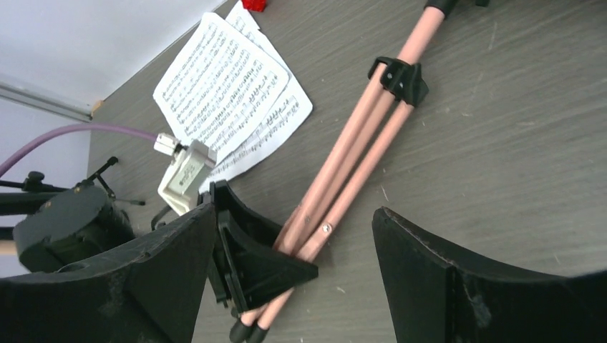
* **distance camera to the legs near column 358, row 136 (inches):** 11.5
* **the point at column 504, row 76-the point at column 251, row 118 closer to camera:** point at column 504, row 76
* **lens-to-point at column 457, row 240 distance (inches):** 11.0
